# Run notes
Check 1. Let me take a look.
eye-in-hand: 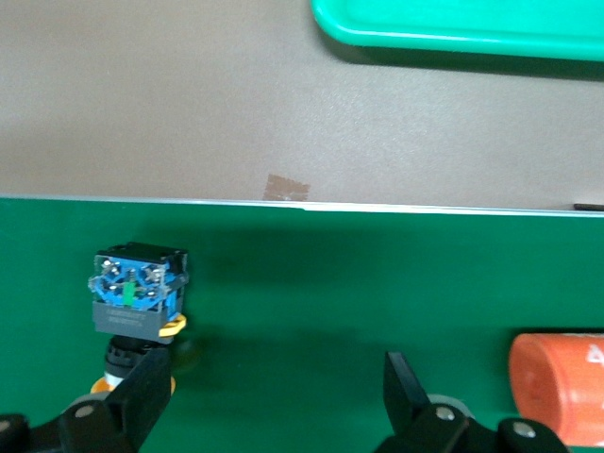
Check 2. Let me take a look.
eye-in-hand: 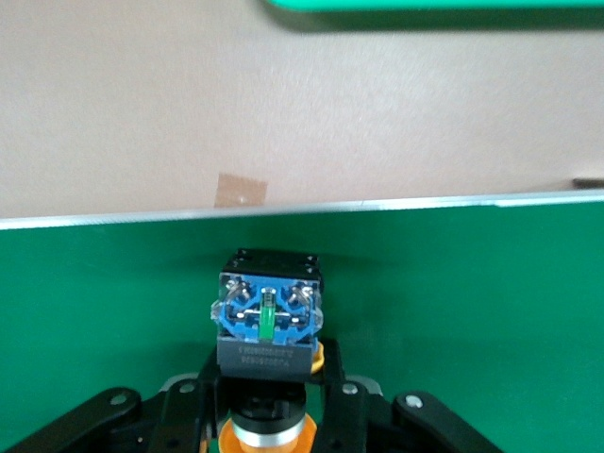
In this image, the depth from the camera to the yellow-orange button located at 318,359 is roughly 13 cm.
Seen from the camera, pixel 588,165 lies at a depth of 20 cm.
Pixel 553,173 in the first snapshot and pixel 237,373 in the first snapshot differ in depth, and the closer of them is pixel 237,373 in the first snapshot.
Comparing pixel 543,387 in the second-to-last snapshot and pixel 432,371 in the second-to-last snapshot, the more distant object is pixel 432,371 in the second-to-last snapshot.
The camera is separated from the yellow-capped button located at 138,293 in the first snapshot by 17 cm.
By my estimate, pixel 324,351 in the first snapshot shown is 19 cm from the camera.
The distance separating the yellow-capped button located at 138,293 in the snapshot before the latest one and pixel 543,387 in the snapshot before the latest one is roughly 19 cm.
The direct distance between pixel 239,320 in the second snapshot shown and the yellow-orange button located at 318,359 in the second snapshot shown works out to 3 cm.
